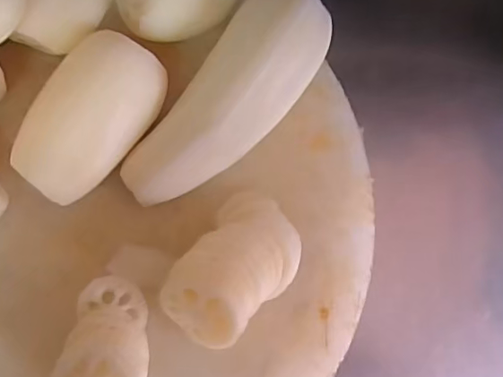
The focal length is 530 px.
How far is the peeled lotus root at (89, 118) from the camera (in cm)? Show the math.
Opposite edges: (144, 47), (33, 186)
Actual span ≈ 12.9 cm
Span in pixels = √((144 - 33)² + (186 - 47)²) = 178 px
Depth = focal length × actual span / span in pixels = 530 × 12.9 / 178 = 38.4 cm
